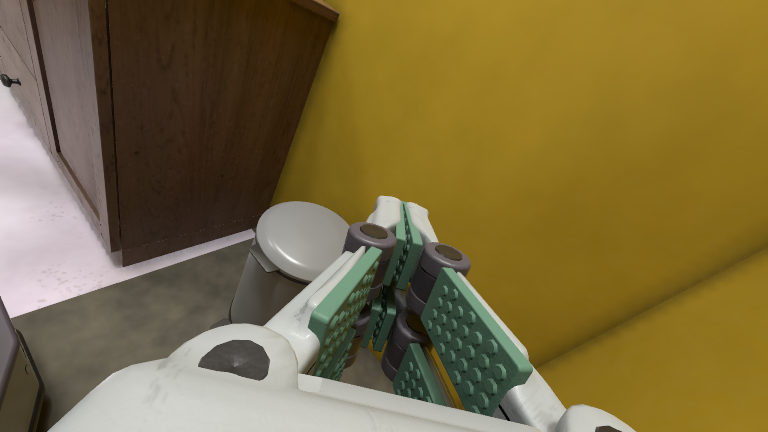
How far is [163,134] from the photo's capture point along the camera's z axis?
572 mm

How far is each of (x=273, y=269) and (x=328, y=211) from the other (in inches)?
8.88

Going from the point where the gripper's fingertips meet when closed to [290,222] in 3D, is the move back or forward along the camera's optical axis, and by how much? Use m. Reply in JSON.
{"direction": "forward", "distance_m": 0.483}

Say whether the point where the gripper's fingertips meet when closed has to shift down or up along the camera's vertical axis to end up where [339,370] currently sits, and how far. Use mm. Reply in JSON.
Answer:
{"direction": "down", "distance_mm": 26}

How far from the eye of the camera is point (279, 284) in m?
0.575

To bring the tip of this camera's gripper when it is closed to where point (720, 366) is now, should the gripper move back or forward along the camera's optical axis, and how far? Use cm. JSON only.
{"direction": "forward", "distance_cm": 18.9}

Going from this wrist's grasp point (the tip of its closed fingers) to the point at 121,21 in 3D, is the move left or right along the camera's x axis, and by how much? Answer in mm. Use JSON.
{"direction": "left", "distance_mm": 402}

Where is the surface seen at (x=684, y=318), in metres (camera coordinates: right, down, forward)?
(0.446, 0.152, 0.405)

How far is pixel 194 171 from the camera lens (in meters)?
0.685

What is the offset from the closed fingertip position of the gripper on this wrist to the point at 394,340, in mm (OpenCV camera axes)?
(2, 24, -31)

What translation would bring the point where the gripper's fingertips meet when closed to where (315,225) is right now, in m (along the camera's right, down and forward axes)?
(-0.162, 0.002, 0.509)

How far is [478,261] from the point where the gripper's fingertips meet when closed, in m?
0.548

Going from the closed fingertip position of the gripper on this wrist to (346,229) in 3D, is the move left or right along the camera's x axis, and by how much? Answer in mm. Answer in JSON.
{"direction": "left", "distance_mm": 98}

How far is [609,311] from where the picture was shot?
0.510m

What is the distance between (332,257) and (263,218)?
17.7 cm

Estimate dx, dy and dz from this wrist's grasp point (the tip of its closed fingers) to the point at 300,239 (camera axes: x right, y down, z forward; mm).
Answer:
(-182, 30, 460)

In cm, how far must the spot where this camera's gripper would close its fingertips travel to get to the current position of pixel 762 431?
40.3

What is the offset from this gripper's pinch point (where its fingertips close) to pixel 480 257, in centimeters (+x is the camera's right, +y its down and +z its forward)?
(21.7, 7.4, 49.3)

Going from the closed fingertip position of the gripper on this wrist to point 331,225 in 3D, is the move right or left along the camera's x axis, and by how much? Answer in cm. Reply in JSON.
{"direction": "left", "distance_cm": 13.0}

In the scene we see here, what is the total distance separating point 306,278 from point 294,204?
0.672ft
